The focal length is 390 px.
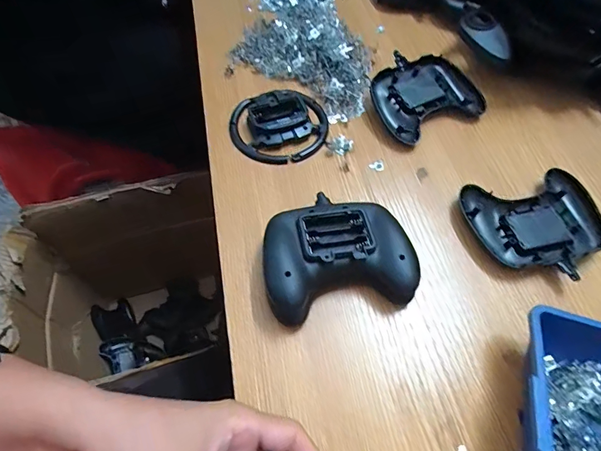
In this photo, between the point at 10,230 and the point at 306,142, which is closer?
the point at 306,142

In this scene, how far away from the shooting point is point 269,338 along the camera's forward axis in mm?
311

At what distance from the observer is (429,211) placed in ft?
1.233

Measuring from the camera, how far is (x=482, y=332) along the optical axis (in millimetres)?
320

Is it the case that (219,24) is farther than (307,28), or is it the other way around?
(219,24)

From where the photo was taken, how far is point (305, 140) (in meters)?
0.410

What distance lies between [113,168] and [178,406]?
63.6cm

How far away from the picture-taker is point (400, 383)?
0.298 metres

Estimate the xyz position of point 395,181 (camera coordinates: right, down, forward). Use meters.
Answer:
(0.095, -0.044, 0.391)

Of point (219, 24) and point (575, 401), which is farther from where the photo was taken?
point (219, 24)

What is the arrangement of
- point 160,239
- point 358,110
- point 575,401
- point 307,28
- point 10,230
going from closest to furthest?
point 575,401 → point 358,110 → point 307,28 → point 10,230 → point 160,239

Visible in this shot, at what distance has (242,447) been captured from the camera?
23.2 centimetres

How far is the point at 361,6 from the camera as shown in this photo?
1.790 feet

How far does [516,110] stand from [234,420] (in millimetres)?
436

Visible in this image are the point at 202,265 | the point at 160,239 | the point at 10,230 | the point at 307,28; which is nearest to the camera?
the point at 307,28

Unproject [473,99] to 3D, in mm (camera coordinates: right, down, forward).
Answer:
(196, -143, 446)

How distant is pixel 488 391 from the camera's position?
0.298 meters

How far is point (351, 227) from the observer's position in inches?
12.91

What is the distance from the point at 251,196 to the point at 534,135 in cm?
31.8

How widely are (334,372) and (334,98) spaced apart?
0.294 meters

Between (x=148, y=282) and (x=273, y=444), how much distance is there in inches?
32.81

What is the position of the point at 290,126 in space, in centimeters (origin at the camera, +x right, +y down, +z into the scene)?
(-1.1, -10.2, 40.5)

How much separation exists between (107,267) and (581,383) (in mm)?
862
